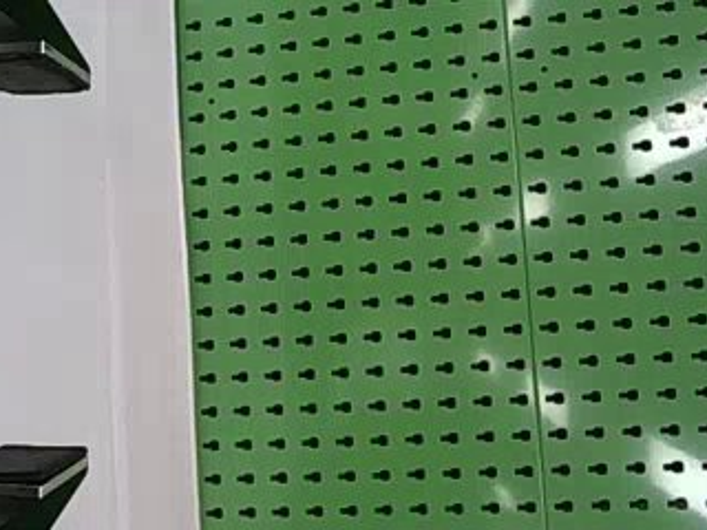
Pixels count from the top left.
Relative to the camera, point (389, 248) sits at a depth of 28 inches.
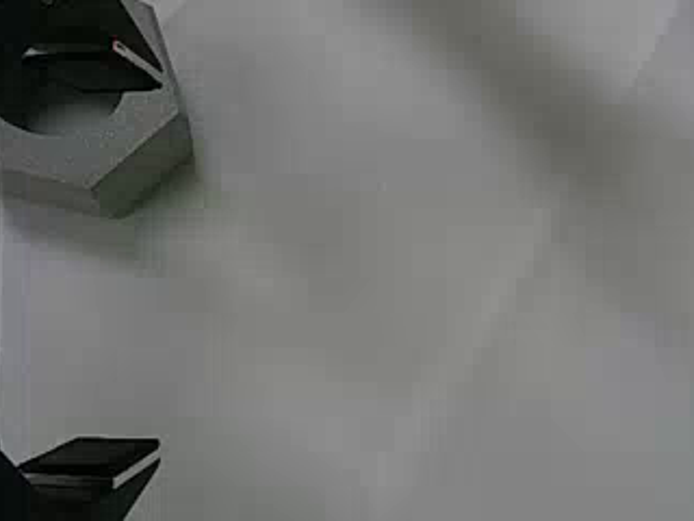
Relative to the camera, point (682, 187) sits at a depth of 13 inches.
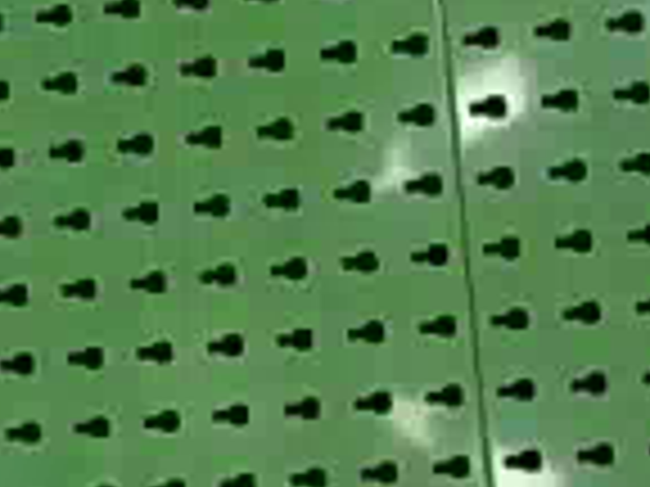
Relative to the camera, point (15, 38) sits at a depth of 27 inches.
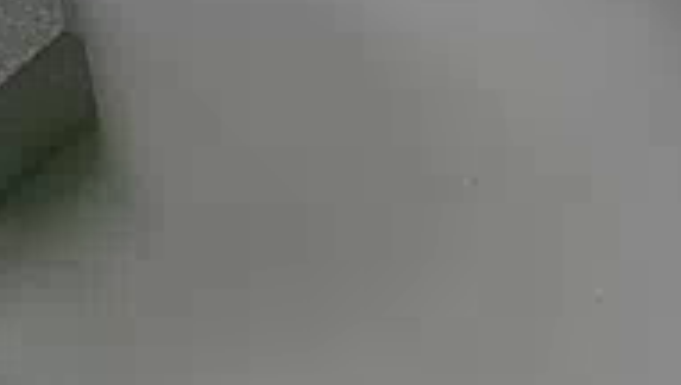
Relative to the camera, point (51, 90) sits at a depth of 7 inches.
